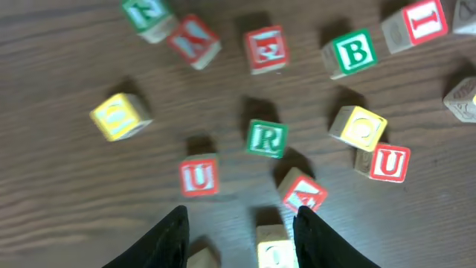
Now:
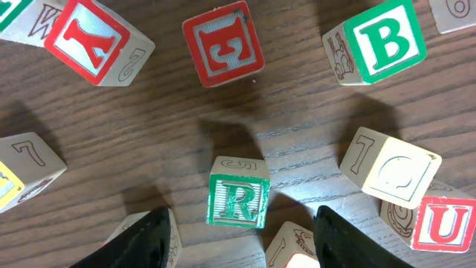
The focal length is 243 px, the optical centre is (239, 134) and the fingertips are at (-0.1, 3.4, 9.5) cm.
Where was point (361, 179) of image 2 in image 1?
[340, 131]
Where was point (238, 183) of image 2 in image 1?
[269, 127]
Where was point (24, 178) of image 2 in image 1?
[141, 117]
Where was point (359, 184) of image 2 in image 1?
[339, 135]
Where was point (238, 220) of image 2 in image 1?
[265, 152]
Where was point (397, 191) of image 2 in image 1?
[361, 140]
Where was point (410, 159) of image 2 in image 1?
[369, 120]
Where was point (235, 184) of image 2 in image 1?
[267, 128]
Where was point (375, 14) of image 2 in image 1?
[348, 37]
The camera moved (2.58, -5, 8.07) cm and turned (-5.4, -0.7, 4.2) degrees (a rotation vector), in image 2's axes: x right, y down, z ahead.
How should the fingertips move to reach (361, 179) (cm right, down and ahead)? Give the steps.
Match in image 1: (340, 131)
Lens distortion: small
With the camera's turn undone = (340, 131) rotated by (5.4, 0.7, -4.2) degrees = (343, 100)
Parallax in y = 100 − 179 = -79 px
Pixels from centre = 100 − 134 = -34 px
Depth = (focal length × move down − pixels from centre × move ahead) ÷ parallax = (243 × (-5) − (-34) × 8.07) ÷ (-79) = (-1215 − (-274.38)) ÷ (-79) = -940.62 ÷ (-79) = 11.9 cm
Right of the camera = (x − centre x) × depth ÷ focal length = (361 − 239) × 11.9 ÷ 243 = 6.0 cm
Down from the camera = (y − centre y) × depth ÷ focal length = (179 − 134) × 11.9 ÷ 243 = 2.2 cm
From the fingertips = (right, down, depth) − fingertips = (6.0, 2.2, 11.9) − (-0.1, 3.4, 9.5) = (6.1, -1.2, 2.4) cm
Is that point where the fingertips would close? no
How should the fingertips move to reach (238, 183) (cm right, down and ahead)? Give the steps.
Match in image 1: (269, 127)
Lens distortion: small
With the camera's turn undone = (269, 127) rotated by (5.4, 0.7, -4.2) degrees = (271, 102)
Parallax in y = 102 − 183 = -81 px
Pixels from centre = 102 − 134 = -32 px
Depth = (focal length × move down − pixels from centre × move ahead) ÷ parallax = (243 × (-5) − (-32) × 8.07) ÷ (-81) = (-1215 − (-258.24)) ÷ (-81) = -956.76 ÷ (-81) = 11.8 cm
Right of the camera = (x − centre x) × depth ÷ focal length = (238 − 239) × 11.8 ÷ 243 = 0.0 cm
Down from the camera = (y − centre y) × depth ÷ focal length = (183 − 134) × 11.8 ÷ 243 = 2.4 cm
From the fingertips = (right, down, depth) − fingertips = (0.0, 2.4, 11.8) − (-0.1, 3.4, 9.5) = (0.1, -1.0, 2.3) cm
Is that point where the fingertips would close? no
